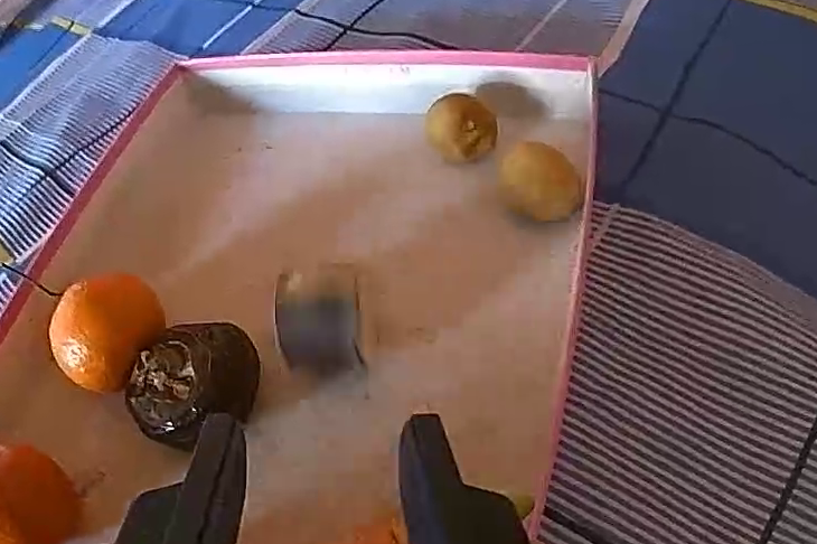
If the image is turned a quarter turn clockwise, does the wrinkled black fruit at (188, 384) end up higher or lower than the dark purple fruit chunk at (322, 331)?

Higher

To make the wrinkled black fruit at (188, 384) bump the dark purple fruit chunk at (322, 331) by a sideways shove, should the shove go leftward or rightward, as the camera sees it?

Rightward

